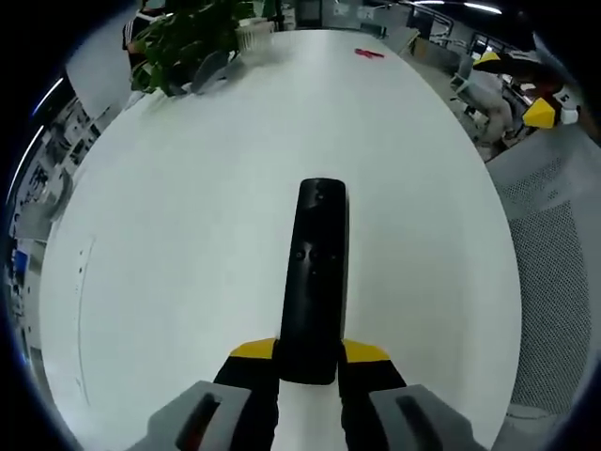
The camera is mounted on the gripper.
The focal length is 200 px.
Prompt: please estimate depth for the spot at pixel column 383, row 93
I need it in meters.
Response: That's 0.256 m.

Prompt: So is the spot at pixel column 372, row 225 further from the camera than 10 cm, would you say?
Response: yep

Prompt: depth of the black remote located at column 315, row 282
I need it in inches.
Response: 4.8 in.

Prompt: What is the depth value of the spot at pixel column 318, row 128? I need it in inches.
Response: Approximately 8.3 in.

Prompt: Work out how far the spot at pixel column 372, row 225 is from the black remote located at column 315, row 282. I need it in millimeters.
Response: About 73 mm.

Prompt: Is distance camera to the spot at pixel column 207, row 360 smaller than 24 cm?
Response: yep

